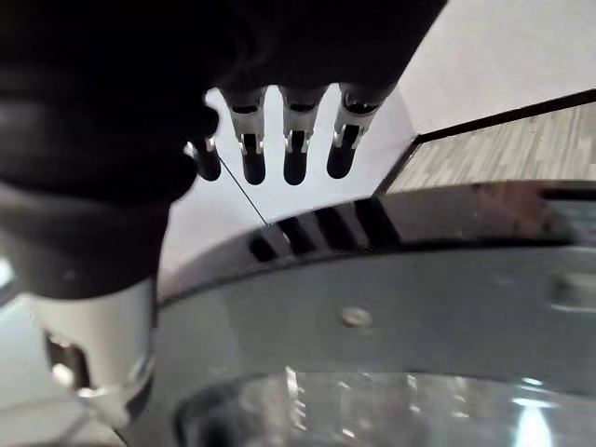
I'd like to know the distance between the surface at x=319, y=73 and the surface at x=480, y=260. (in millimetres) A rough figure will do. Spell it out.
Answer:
eighty-eight millimetres
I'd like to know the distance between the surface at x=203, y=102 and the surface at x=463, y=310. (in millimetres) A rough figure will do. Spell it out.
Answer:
one hundred thirty-four millimetres
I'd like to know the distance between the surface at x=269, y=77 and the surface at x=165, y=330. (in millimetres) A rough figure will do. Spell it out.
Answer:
one hundred forty-seven millimetres
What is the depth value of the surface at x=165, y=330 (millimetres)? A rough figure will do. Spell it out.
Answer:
one hundred sixty-eight millimetres
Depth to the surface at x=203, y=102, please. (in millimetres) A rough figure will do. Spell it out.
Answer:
sixty-five millimetres
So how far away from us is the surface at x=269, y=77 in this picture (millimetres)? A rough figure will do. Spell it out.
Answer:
seventy-eight millimetres
